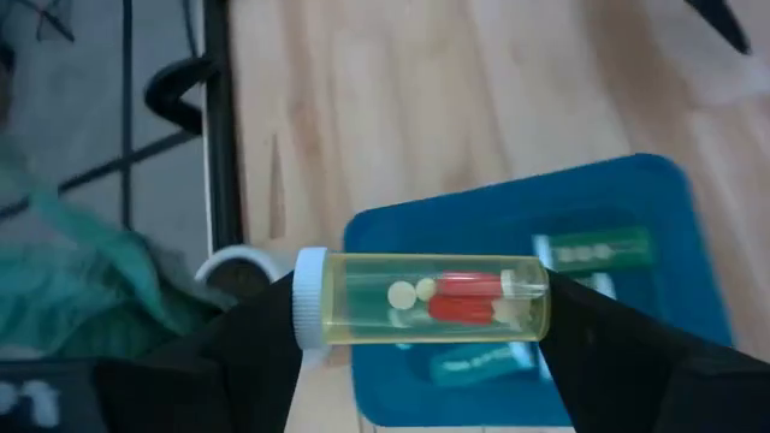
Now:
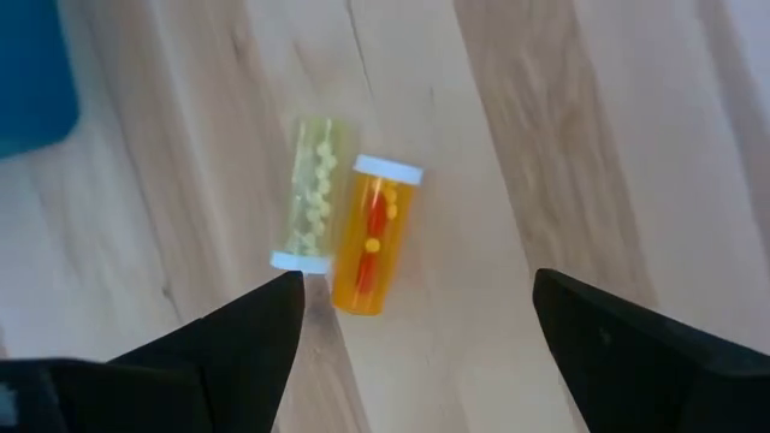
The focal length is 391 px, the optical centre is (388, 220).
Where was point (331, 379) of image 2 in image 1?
out of view
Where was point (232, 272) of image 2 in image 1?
out of view
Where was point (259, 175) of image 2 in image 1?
out of view
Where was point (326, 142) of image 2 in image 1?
out of view
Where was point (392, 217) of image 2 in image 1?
out of view
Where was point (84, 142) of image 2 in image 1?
hidden
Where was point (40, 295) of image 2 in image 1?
out of view
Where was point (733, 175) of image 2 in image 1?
out of view
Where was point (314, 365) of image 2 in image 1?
out of view
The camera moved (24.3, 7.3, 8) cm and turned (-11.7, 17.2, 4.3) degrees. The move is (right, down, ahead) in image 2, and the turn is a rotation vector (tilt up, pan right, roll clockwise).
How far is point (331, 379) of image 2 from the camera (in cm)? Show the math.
Match in image 1: out of view, so can't triangulate
Estimated depth ≈ 17.9 cm
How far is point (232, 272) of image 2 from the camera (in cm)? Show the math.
Match in image 1: out of view, so can't triangulate
Estimated depth ≈ 18.3 cm
